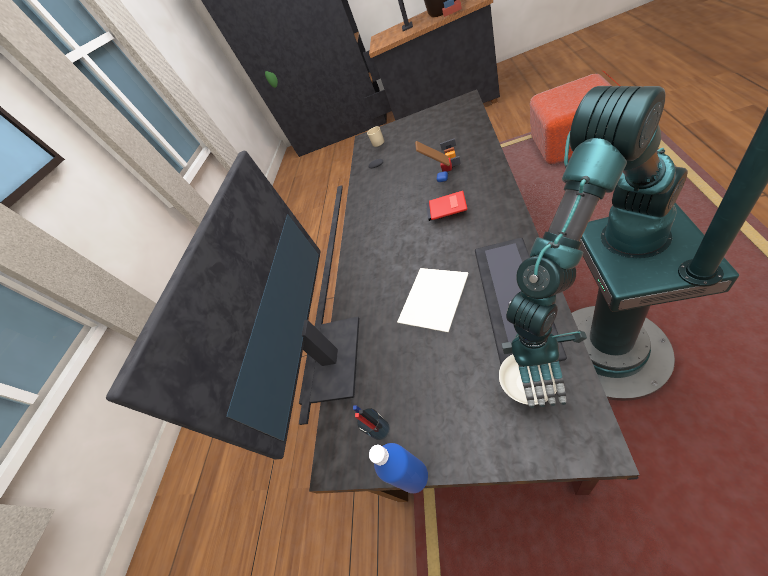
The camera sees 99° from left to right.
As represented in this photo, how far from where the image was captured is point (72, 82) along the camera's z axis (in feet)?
6.57

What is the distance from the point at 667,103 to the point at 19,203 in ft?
13.80

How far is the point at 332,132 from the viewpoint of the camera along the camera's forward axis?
13.329 ft

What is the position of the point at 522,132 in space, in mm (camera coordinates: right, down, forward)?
(1210, -1359, 2880)

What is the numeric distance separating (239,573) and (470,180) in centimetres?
220.1

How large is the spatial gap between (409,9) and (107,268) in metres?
3.74

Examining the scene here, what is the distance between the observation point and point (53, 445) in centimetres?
167.0

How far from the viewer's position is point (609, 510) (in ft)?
4.10

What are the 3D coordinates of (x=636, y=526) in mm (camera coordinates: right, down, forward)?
(918, 867, 1198)

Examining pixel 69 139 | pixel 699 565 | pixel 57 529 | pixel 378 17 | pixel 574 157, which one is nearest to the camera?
pixel 574 157

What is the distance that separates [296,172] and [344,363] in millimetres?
3474

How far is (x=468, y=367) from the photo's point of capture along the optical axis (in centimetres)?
102.6

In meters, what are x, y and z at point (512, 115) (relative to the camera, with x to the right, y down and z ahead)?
(1.206, -1.619, 3.092)

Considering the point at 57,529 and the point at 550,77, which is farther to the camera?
the point at 550,77

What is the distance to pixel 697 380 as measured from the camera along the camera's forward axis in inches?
54.59

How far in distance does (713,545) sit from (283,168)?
4.66 m

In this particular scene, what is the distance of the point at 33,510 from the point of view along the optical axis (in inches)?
56.99

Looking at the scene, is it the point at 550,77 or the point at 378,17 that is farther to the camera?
the point at 378,17

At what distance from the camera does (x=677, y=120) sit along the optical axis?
231.0 centimetres

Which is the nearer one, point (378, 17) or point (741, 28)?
point (741, 28)

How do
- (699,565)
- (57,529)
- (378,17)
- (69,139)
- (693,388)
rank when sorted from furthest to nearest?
(378,17)
(69,139)
(57,529)
(693,388)
(699,565)

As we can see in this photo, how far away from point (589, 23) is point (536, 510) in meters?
4.65

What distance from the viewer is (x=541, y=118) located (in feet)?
7.70
